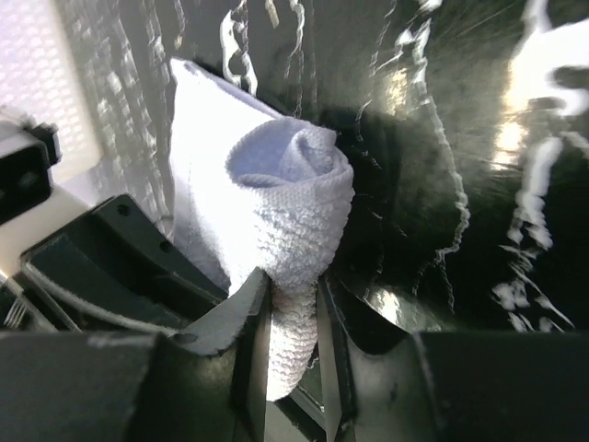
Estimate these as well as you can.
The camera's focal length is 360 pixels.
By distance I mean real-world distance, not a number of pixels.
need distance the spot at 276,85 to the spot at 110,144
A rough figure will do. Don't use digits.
Fourteen inches
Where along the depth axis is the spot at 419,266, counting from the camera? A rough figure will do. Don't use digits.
Five inches
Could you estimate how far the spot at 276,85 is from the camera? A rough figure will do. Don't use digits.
Six inches
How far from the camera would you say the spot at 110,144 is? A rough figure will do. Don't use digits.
Sixteen inches
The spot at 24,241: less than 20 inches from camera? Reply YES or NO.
YES
